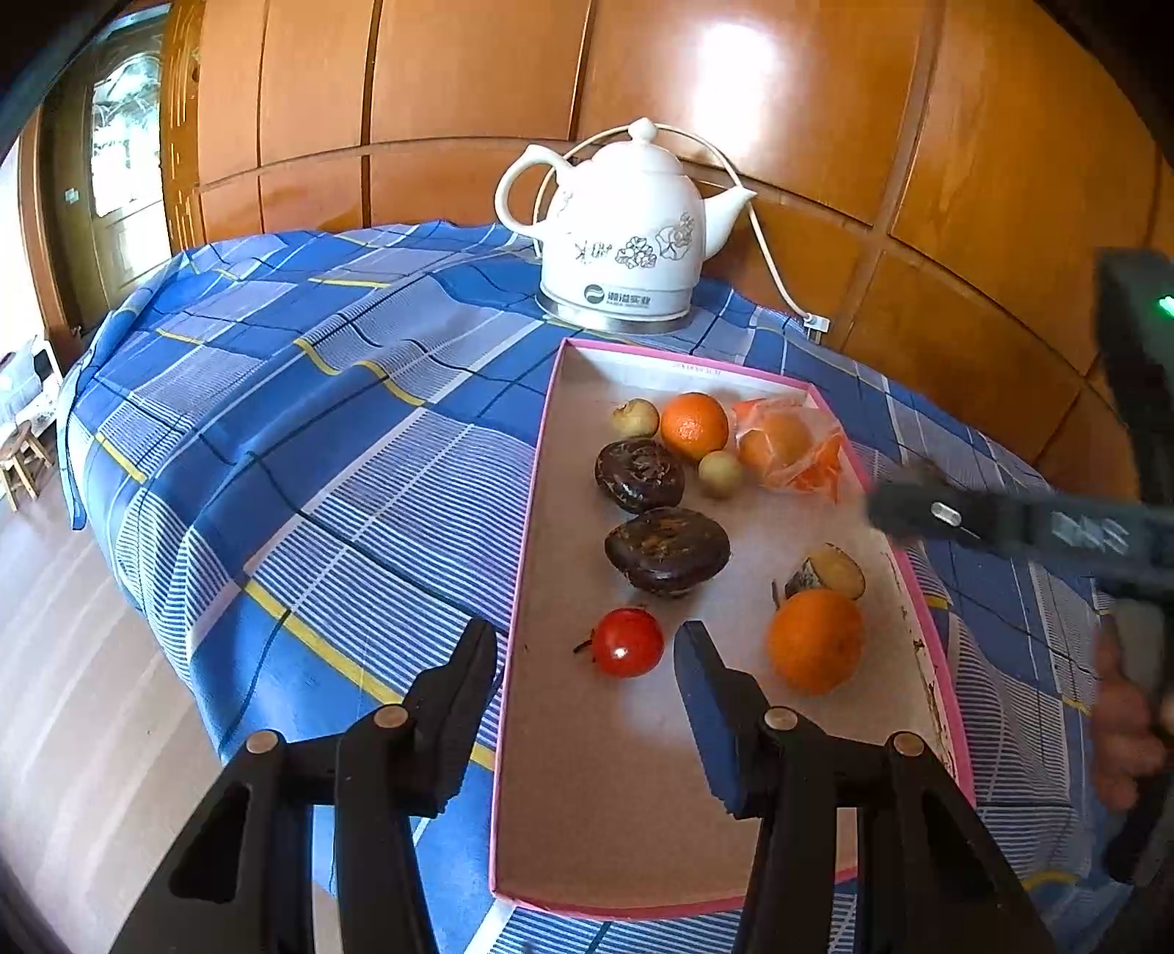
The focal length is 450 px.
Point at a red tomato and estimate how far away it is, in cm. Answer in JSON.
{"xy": [626, 643], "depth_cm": 15.1}
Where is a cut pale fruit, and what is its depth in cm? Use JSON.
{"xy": [830, 573], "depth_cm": 17.7}
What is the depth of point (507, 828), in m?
0.120
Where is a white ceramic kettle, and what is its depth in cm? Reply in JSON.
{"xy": [624, 235], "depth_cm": 31.2}
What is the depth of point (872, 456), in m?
0.302
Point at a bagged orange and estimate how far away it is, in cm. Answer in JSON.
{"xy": [789, 448], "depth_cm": 21.6}
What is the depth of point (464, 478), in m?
0.227
